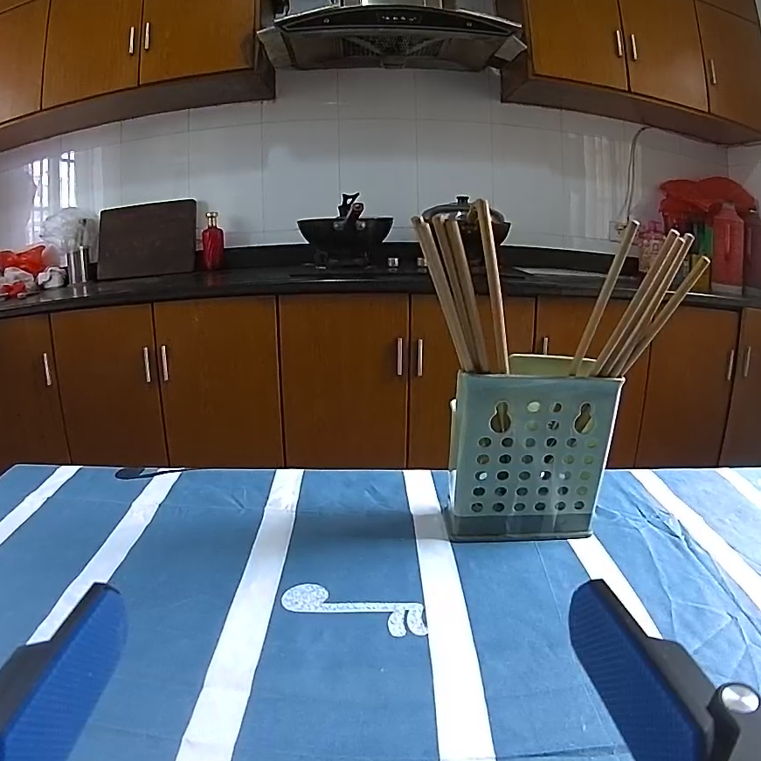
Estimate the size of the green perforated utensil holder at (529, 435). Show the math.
Actual size ~ 15.5 cm
Edge pixels: (531, 538), (538, 356)
Size in the image = sqrt((538 - 531)**2 + (538 - 356)**2) = 182 px
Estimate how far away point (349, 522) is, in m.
0.466
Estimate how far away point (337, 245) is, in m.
1.654
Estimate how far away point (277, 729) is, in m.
0.252
